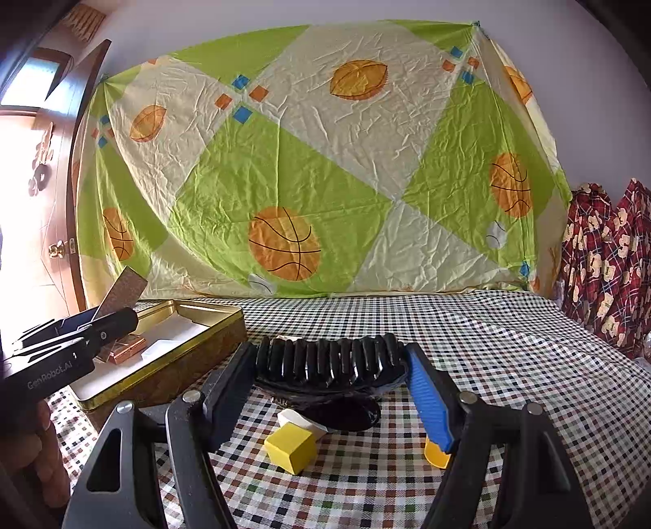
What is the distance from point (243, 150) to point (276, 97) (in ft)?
0.480

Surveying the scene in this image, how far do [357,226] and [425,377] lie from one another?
0.440 metres

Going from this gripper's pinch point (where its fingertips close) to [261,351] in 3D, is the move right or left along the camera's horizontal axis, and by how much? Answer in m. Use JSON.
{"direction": "left", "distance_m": 0.032}

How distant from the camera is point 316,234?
50.7cm

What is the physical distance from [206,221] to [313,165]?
0.269m

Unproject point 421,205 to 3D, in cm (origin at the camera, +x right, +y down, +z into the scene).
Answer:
(19.4, -15.7, 48.2)

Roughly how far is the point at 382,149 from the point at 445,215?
19.2 centimetres

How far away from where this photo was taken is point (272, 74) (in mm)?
425

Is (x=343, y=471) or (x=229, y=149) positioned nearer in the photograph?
(x=343, y=471)

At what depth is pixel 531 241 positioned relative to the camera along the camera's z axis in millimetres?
456

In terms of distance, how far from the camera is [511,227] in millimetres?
467

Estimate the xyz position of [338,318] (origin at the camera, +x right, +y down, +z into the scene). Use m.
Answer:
(0.018, 0.069, 0.450)

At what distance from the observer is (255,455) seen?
0.160 meters

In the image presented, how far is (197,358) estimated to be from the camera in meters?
0.265

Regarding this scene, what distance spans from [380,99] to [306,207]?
0.982ft

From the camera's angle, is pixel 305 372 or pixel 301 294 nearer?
pixel 305 372

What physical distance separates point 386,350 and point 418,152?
49.1cm

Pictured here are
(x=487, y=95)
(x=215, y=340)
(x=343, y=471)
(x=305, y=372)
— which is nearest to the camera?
(x=305, y=372)

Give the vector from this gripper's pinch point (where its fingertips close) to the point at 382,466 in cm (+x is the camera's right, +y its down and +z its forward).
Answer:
(3.9, 10.3, 1.6)

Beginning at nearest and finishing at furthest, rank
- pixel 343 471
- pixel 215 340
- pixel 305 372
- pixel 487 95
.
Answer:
pixel 305 372 < pixel 343 471 < pixel 215 340 < pixel 487 95

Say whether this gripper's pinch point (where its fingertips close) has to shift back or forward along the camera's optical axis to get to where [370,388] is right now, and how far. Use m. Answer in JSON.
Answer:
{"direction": "back", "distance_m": 0.028}

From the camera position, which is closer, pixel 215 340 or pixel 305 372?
pixel 305 372

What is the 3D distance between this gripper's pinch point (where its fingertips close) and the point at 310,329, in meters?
0.283

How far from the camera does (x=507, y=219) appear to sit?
0.466 m

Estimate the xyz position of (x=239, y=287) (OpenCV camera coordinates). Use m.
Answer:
(-0.213, 0.018, 0.573)

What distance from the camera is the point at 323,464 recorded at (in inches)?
6.01

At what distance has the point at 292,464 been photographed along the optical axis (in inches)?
5.44
